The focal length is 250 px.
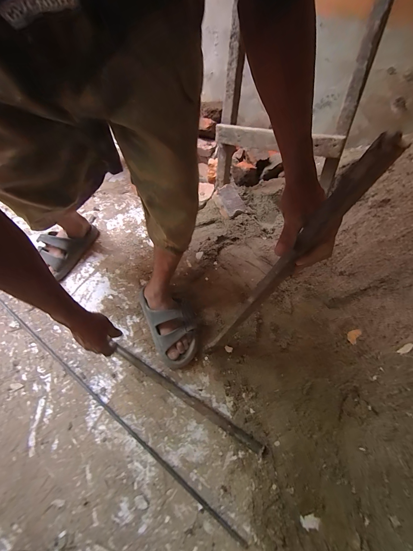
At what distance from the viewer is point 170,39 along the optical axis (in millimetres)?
319

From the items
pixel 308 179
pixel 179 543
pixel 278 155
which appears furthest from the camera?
pixel 278 155

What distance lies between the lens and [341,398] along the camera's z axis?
57.1 cm

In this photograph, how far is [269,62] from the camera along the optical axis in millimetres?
324

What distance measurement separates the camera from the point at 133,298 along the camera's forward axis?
2.608 ft

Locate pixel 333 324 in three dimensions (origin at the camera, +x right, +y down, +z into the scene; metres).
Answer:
(0.335, 0.129, 0.652)

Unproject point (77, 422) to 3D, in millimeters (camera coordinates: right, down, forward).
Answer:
(-308, 352, 589)

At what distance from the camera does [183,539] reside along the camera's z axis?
478 millimetres

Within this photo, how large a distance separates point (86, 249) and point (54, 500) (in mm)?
684

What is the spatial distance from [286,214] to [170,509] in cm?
61.6

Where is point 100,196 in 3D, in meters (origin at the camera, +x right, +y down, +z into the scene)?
(-0.466, -0.345, 1.082)

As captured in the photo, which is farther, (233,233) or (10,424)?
(233,233)

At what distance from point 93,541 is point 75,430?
20.1cm

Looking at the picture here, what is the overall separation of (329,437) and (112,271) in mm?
772

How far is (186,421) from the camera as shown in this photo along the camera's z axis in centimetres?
60.2

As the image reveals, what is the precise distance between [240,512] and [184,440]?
0.564 ft

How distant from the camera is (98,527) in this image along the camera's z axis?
1.591 feet

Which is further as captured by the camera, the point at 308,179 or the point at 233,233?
the point at 233,233

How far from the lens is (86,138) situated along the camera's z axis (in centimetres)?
54.0

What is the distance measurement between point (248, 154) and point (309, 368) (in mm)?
925

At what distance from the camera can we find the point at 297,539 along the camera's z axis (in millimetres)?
483

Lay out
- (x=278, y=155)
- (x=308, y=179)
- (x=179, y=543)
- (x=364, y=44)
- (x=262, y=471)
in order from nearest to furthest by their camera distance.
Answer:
(x=308, y=179), (x=179, y=543), (x=262, y=471), (x=364, y=44), (x=278, y=155)

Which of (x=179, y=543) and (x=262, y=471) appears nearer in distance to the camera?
(x=179, y=543)
